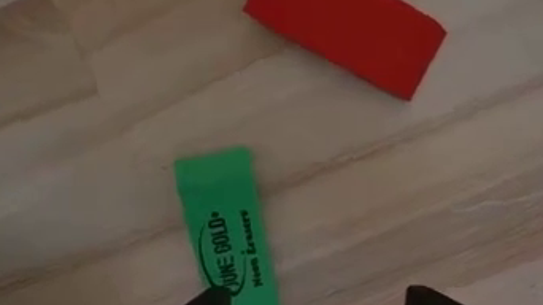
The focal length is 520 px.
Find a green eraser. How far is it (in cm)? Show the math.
Pixel: (216, 183)
Endpoints: (194, 246), (263, 231)
Apparent size = √((263 − 194)² + (246 − 231)²) = 71 px
True size ≈ 1.9 cm
Depth = focal length × true size ÷ apparent size = 520 × 1.9 ÷ 71 = 13.9 cm
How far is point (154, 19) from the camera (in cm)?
12.6
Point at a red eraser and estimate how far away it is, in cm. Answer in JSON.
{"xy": [323, 5], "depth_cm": 12.3}
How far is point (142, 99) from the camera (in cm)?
13.1
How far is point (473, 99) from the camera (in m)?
0.141
